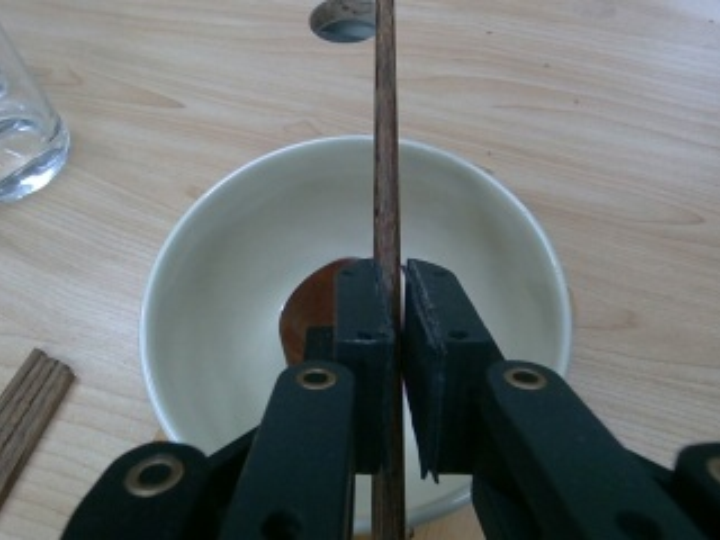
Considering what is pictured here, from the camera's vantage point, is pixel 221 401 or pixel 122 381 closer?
pixel 221 401

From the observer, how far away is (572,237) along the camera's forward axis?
226 millimetres

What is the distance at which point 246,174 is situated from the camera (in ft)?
0.531

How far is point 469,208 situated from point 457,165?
0.015 metres

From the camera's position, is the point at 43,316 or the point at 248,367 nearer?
the point at 248,367

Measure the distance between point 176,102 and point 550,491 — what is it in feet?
0.939

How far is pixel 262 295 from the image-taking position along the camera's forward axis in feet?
0.607

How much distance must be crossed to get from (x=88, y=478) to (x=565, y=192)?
240mm

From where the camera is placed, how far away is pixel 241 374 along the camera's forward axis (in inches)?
6.82

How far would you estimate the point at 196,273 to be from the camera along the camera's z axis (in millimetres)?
157

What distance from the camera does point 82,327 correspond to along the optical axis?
21.1cm

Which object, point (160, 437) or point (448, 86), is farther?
point (448, 86)

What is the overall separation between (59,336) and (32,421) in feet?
0.123

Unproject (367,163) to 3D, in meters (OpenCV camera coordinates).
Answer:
(0.003, -0.037, 0.171)

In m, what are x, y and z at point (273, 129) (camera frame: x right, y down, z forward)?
(-0.047, -0.077, 0.266)

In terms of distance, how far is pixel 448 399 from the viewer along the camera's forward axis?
0.077m

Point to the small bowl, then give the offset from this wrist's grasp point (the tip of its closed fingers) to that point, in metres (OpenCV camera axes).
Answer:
[244,237], offset (-0.047, -0.018, 0.058)

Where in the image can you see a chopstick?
[385, 136]

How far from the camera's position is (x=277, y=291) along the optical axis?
0.620 ft
